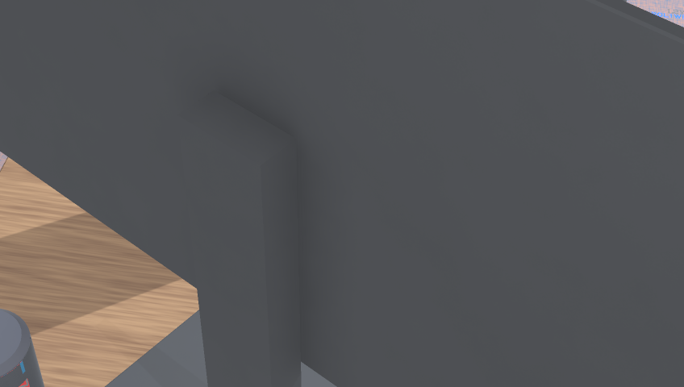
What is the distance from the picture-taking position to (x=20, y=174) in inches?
37.43

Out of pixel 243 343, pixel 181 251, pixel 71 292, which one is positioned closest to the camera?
pixel 243 343

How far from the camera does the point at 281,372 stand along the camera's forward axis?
67.2 centimetres

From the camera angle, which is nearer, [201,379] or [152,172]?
[152,172]

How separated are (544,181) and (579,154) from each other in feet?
0.082

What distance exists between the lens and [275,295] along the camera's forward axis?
0.623m

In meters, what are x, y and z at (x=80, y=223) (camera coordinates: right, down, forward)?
(-0.201, 0.023, 0.912)

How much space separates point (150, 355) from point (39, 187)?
20.5 centimetres

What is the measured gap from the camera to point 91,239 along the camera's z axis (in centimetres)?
90.1

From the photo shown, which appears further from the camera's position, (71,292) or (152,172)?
(71,292)

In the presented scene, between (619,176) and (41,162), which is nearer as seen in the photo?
(619,176)

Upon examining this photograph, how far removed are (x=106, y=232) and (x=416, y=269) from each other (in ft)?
1.335

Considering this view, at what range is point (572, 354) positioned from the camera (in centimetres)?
51.7

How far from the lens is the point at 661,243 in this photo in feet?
1.460

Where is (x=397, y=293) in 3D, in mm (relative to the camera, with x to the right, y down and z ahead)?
(27, 49, 582)

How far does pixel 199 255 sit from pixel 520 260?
20.5 cm

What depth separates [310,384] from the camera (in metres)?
0.794

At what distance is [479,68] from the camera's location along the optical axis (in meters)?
0.459

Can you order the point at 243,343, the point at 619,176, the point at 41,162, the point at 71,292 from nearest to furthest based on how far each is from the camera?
the point at 619,176 → the point at 243,343 → the point at 41,162 → the point at 71,292

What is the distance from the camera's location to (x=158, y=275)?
0.875 metres

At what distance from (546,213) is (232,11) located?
0.175 metres

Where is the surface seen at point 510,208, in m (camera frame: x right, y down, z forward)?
(0.070, 0.006, 0.491)

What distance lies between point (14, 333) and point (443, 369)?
0.803ft
